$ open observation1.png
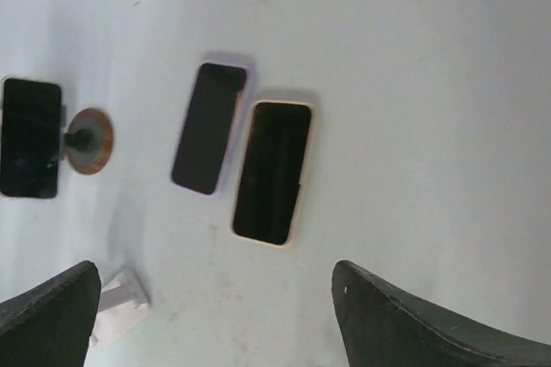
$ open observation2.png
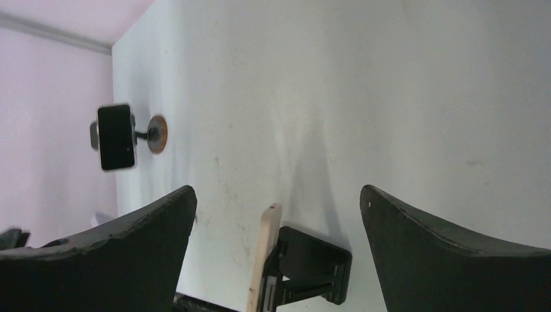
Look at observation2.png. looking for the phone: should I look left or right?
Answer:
left
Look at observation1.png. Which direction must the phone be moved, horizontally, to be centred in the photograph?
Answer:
right
